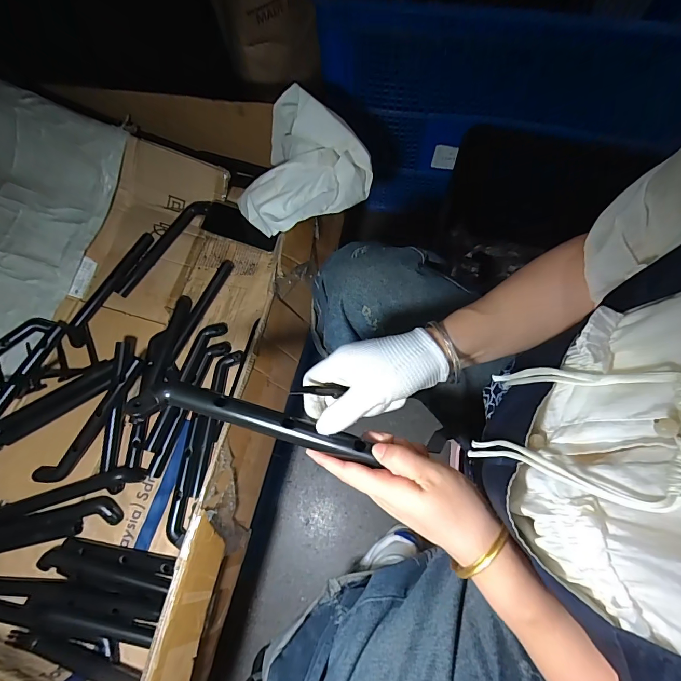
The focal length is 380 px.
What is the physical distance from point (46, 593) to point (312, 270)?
617 millimetres

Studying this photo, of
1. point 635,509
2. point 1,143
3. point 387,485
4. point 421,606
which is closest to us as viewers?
point 635,509

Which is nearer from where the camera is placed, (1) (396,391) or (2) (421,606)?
(1) (396,391)

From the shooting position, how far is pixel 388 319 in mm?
469

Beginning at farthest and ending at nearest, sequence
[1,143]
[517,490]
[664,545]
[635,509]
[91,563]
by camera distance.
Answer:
[1,143]
[91,563]
[517,490]
[635,509]
[664,545]

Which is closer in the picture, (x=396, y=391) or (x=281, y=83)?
(x=396, y=391)

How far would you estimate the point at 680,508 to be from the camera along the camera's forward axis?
182 mm

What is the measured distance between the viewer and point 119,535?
58.2cm

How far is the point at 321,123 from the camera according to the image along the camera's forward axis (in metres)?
0.60

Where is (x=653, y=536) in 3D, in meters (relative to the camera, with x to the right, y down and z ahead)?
(0.151, 0.095, 0.182)

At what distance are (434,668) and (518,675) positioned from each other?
8.8 cm

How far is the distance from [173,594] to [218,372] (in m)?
0.33

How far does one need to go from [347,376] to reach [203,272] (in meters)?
0.52

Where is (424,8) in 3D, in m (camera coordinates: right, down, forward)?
(0.130, -0.511, 0.579)

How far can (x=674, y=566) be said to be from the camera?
166 mm

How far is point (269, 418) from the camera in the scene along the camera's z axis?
33.6 centimetres

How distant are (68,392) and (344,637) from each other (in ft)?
1.88

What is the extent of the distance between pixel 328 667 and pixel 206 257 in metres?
0.67

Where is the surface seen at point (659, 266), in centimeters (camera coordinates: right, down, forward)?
(19.9, -4.6, 23.4)

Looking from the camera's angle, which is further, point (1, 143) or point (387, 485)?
point (1, 143)

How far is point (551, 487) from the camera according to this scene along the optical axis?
0.781ft

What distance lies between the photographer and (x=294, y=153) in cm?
62.9

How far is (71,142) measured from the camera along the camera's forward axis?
0.68 meters
